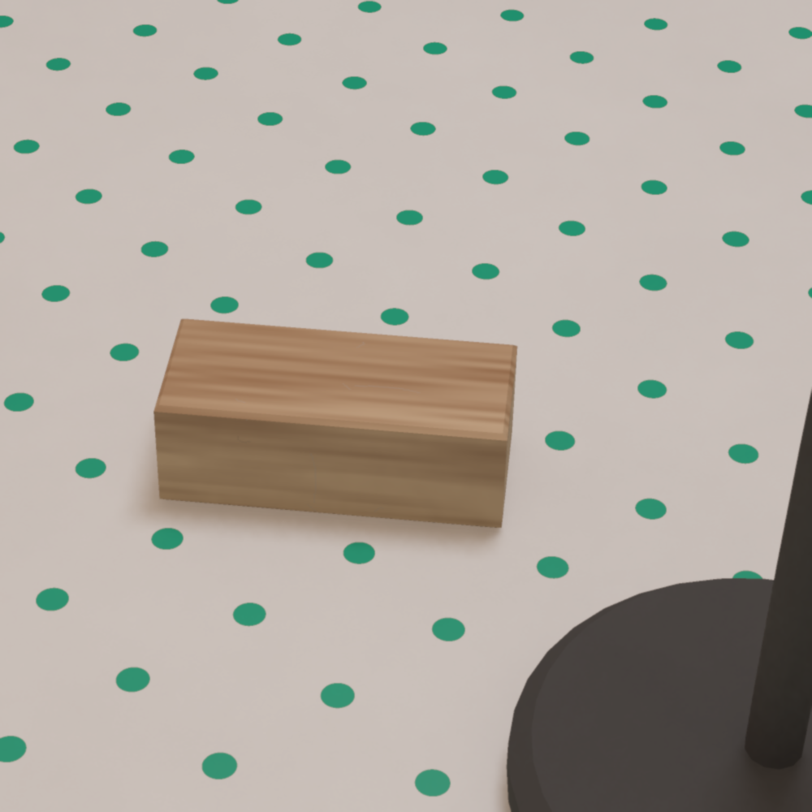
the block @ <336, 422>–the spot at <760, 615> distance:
11.5 centimeters
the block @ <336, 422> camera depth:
57.8 centimeters
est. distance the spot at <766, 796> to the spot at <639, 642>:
5.2 centimeters
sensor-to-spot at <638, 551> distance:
59.0 centimeters
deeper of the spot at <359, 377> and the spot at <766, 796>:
the spot at <359, 377>
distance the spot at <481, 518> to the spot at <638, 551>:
4.1 centimeters
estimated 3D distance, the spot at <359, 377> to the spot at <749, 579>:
11.2 centimeters
